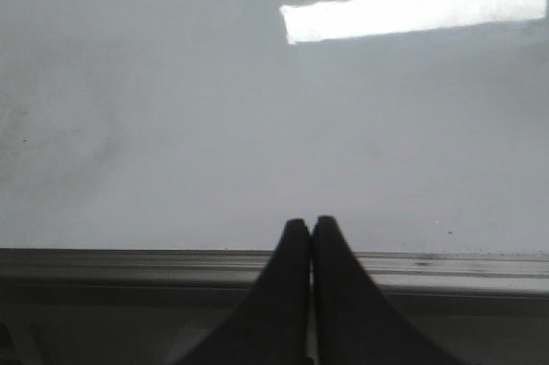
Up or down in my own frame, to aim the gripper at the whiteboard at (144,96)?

down

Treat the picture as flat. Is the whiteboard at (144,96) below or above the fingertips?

above

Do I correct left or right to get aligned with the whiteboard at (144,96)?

left

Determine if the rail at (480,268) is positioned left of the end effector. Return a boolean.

false

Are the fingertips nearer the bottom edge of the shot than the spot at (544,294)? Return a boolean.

false

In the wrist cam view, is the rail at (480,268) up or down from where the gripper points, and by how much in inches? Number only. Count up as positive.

-3.4

